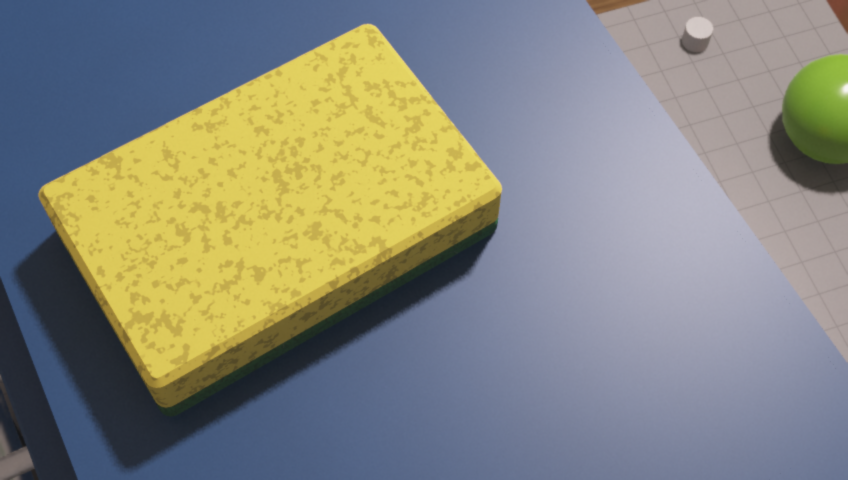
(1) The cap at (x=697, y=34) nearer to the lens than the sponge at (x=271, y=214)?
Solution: No.
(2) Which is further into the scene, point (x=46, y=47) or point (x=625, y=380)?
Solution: That would be point (x=46, y=47).
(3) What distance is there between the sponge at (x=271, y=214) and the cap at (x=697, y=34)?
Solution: Estimated: 58cm.
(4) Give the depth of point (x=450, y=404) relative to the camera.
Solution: 35cm or so.
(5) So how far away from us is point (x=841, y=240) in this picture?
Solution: 80cm from the camera.
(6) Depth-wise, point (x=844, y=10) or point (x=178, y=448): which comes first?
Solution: Point (x=178, y=448), it seems.
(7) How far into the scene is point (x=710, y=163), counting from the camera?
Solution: Roughly 83cm.
